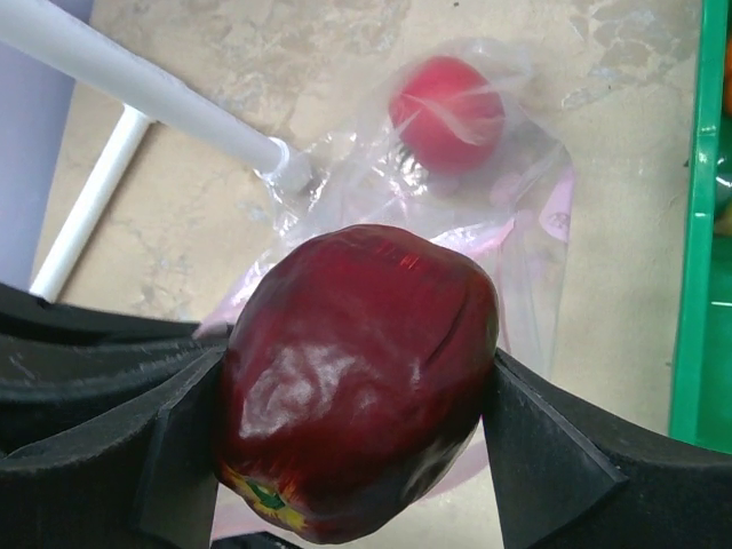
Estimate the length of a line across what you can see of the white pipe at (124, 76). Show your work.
Physical size ~ 2.4 cm
Edges: (114, 96), (136, 54)
Size in the image = sqrt((136 - 114)**2 + (96 - 54)**2) = 47 px
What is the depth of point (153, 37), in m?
0.52
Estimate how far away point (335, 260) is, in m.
0.12
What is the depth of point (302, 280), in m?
0.12
